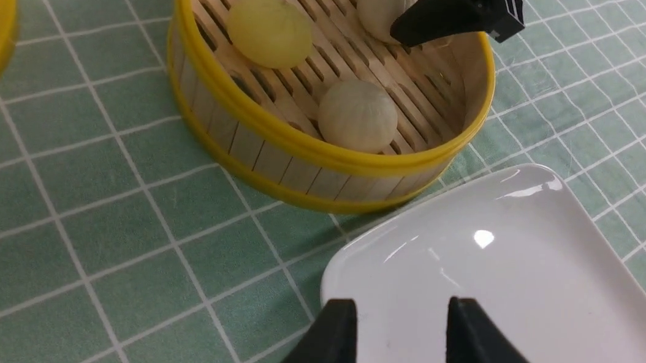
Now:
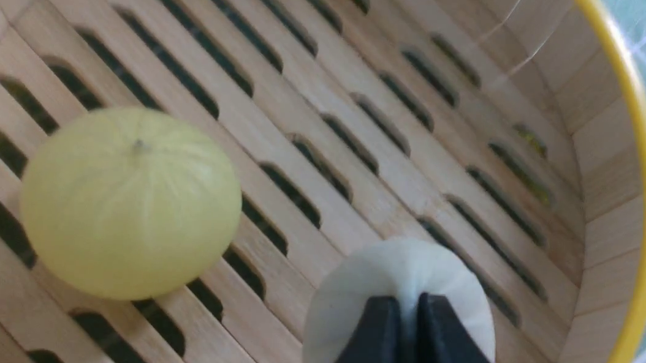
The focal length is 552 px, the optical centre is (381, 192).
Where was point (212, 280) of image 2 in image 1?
[288, 79]
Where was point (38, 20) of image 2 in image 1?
out of view
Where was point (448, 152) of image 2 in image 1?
[403, 69]
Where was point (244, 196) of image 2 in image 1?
[307, 53]
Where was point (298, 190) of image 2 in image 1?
[331, 59]
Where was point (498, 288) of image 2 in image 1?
[416, 128]
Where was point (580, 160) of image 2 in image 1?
[465, 85]
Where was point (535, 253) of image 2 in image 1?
[437, 121]
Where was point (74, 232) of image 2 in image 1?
[253, 22]
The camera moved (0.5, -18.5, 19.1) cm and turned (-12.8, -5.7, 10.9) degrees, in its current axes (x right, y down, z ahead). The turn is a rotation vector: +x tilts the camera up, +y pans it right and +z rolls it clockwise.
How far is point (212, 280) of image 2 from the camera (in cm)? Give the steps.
Match in image 1: (288, 79)
Lens distortion: small
With the camera's turn undone = (288, 79) rotated by (12.8, 5.7, -10.9) degrees = (306, -38)
Shift in y = -38 − 280 = -318 px
Pixels from centre = -38 − 192 = -230 px
Depth = (focal length × move down − pixels from centre × move ahead) / shift = (552 × (-18.5) − (-230) × 19.1) / (-318) = (-10212 − (-4393)) / (-318) = -5819 / (-318) = 18.3 cm
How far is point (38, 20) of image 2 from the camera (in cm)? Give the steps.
Match in image 1: out of view, so can't triangulate
Depth ≈ 18.5 cm
